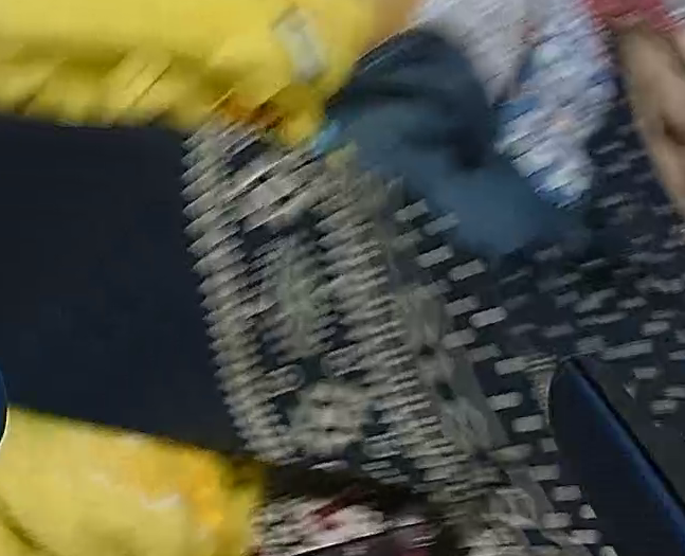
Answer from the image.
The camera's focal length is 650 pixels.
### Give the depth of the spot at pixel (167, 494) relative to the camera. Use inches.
9.4 in.

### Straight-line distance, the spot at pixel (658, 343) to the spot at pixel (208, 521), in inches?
11.3 in.

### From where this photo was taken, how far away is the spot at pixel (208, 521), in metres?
0.259 m.

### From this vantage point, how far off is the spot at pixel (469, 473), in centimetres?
28.9 cm.

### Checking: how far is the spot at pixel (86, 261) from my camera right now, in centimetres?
24.6 cm.

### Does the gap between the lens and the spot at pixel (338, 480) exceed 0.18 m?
Yes.

